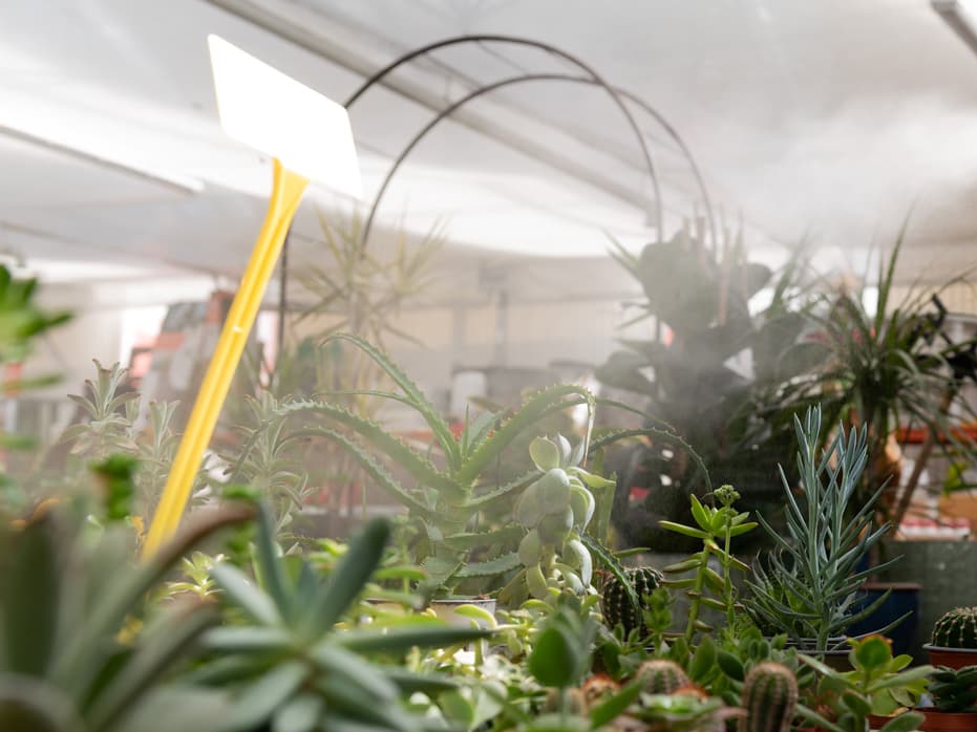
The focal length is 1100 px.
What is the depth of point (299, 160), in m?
0.750
